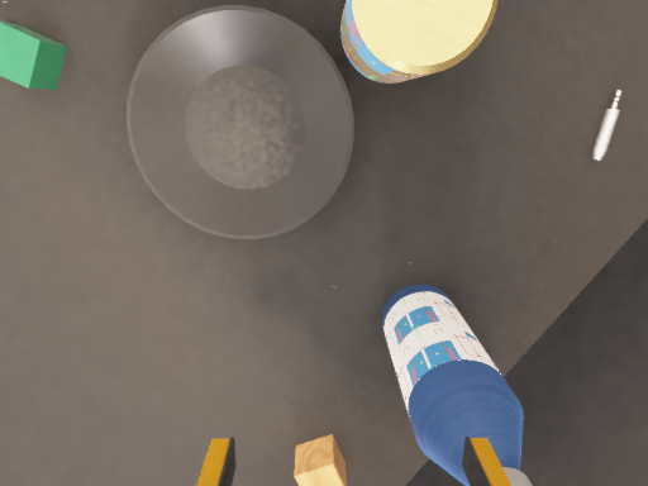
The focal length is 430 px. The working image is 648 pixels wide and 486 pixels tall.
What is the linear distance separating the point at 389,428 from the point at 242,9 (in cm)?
38.3

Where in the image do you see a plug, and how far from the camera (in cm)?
(606,128), 33.4 cm

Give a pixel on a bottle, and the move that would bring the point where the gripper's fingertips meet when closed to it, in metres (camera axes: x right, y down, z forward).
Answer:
[451,382], offset (0.065, 0.012, 0.107)

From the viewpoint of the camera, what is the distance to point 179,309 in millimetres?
384

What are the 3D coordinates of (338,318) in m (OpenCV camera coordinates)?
(0.013, 0.067, 0.389)

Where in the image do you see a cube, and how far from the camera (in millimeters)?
(319, 463), 397 millimeters

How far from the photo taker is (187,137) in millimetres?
335

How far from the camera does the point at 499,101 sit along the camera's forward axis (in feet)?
1.10

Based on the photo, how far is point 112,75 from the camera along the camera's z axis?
324mm

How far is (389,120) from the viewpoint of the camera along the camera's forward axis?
13.29 inches

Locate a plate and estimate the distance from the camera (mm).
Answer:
(239, 122), 332 mm

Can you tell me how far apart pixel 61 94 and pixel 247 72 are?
0.467 ft

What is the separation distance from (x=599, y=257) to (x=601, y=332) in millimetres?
264

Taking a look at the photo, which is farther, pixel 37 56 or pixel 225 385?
pixel 225 385

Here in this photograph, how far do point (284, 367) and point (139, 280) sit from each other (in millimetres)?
151

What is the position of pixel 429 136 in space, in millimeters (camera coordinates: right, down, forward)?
(83, -84, 341)

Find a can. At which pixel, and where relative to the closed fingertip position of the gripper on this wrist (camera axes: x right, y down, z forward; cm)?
(411, 36), offset (3.6, -17.3, 7.6)

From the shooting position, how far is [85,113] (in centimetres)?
33.2

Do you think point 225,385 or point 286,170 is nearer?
point 286,170

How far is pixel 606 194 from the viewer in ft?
1.18

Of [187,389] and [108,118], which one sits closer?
[108,118]

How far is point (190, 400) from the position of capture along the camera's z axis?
0.41 meters
